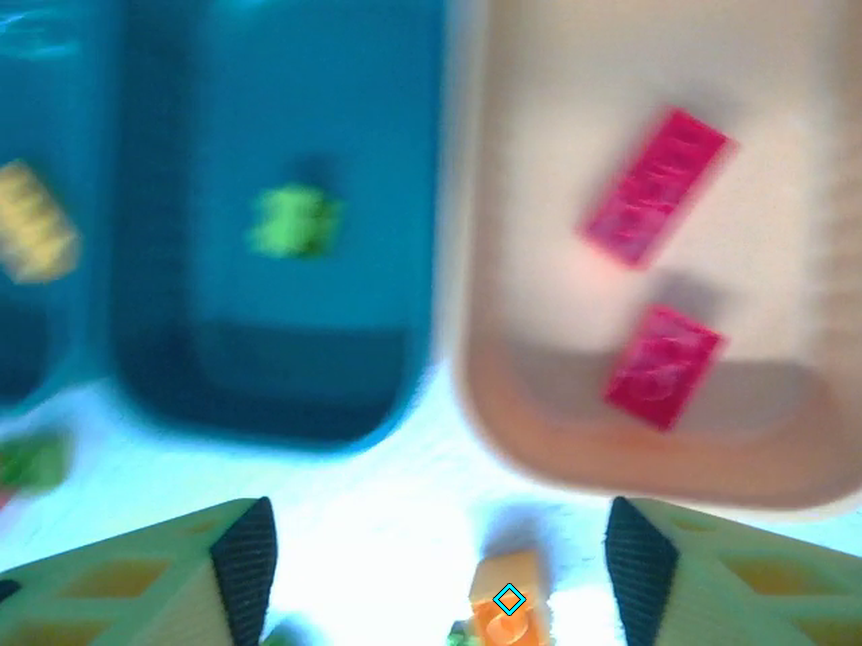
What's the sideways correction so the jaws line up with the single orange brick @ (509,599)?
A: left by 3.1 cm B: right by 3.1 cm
B: right by 3.1 cm
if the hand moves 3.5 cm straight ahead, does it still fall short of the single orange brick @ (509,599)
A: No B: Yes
B: Yes
